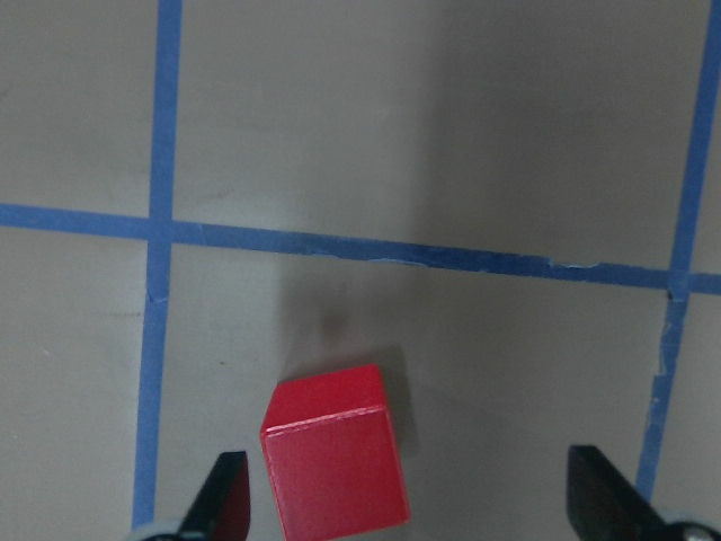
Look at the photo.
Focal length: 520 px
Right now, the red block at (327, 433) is 0.043 m from the gripper tips.
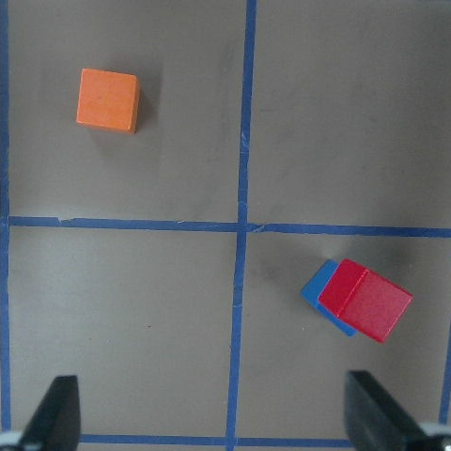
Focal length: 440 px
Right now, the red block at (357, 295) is 0.244 m from the gripper tips.
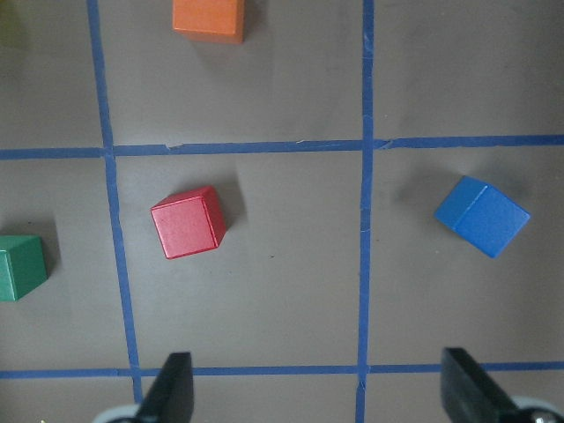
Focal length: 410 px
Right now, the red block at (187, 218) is 0.222 m from the gripper tips.
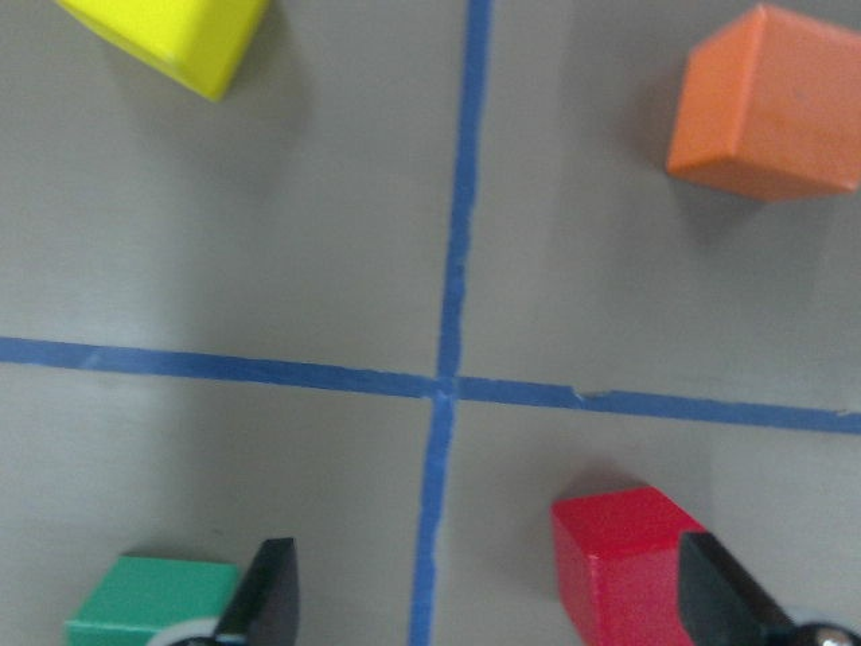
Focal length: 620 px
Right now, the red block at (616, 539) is 0.096 m from the gripper tips.
